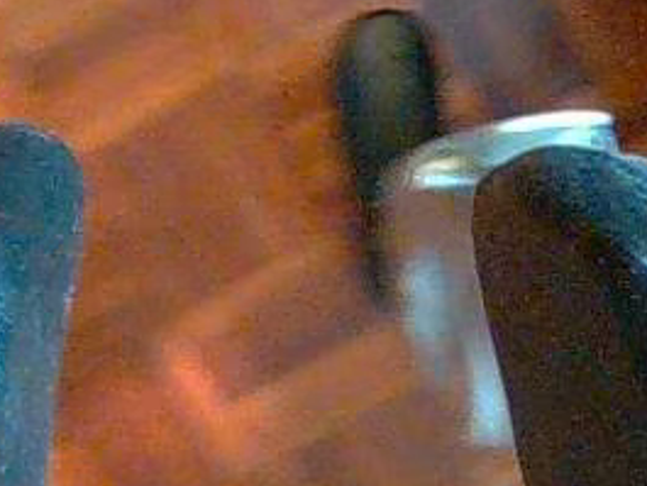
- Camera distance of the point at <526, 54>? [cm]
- 65.4 cm.
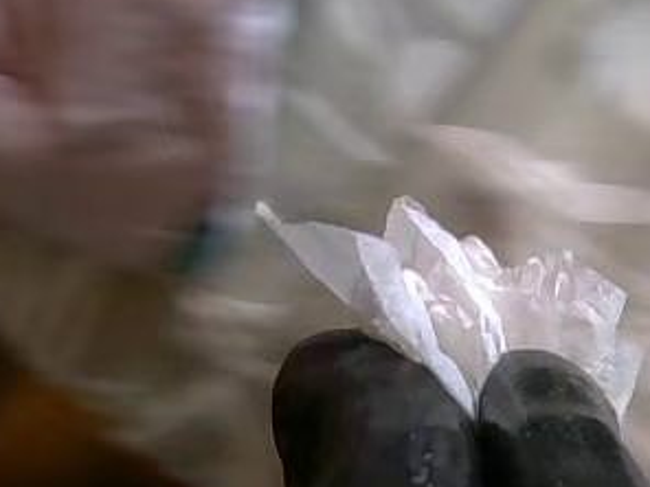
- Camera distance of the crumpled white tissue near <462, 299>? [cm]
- 9.7 cm.
